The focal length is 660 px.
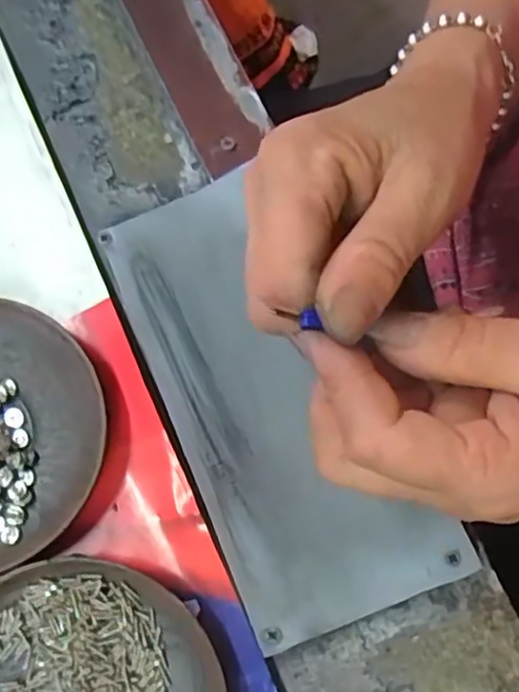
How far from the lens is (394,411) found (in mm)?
185

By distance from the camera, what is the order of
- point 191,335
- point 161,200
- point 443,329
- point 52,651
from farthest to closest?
point 161,200 → point 191,335 → point 52,651 → point 443,329

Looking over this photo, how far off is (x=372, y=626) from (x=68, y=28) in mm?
315

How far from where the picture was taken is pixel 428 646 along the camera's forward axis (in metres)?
0.26

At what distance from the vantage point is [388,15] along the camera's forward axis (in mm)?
1227

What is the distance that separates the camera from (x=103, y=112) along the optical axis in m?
0.33

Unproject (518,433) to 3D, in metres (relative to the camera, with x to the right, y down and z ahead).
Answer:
(0.074, 0.026, 0.186)

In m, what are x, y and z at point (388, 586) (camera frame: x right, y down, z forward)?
(0.051, 0.097, 0.254)

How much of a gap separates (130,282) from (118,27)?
0.14m

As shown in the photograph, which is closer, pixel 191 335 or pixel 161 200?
pixel 191 335

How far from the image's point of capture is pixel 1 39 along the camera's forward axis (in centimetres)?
34.1

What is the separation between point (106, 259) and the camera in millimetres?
306

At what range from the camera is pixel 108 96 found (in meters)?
0.33

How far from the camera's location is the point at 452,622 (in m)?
0.26

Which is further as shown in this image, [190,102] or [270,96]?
[270,96]

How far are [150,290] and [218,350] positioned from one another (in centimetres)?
4.1

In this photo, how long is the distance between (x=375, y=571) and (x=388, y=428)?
0.329ft

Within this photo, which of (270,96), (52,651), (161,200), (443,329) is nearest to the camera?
(443,329)

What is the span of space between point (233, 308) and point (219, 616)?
0.422ft

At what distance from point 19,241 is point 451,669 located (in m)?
0.26

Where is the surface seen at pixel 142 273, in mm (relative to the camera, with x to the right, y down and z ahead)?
(-51, -30, 297)

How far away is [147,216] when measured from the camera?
306mm
